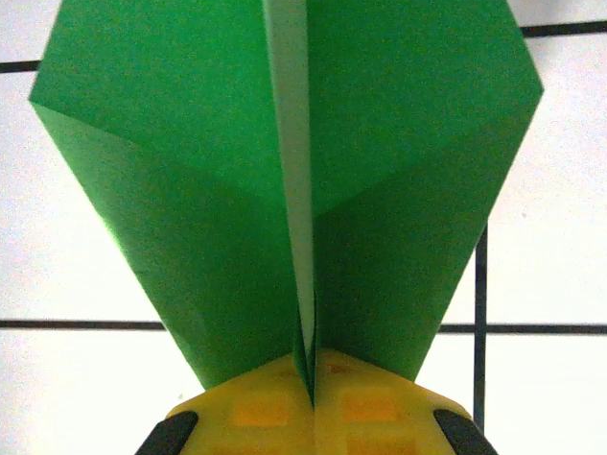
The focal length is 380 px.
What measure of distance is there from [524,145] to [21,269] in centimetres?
19.3

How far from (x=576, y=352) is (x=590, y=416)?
2.3 cm

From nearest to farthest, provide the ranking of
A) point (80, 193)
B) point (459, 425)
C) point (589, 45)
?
point (459, 425), point (589, 45), point (80, 193)

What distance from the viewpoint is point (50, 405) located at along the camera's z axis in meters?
0.152

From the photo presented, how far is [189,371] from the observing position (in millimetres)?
145

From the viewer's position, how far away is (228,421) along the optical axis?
0.203ft

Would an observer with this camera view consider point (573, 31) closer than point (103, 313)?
Yes

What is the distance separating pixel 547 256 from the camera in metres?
0.129

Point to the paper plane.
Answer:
(286, 170)

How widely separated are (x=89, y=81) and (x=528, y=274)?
0.451ft

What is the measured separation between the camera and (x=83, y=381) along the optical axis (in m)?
0.150

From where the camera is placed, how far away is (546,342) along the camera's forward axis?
131 millimetres

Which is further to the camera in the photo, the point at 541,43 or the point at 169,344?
the point at 169,344

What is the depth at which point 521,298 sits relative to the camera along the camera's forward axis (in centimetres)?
13.1

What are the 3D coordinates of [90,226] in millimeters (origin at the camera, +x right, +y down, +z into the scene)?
(-82, -1, 145)

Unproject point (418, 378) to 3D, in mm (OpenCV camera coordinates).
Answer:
(42, 55, 137)

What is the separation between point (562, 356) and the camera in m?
0.131

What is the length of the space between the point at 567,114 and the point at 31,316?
21.2 cm
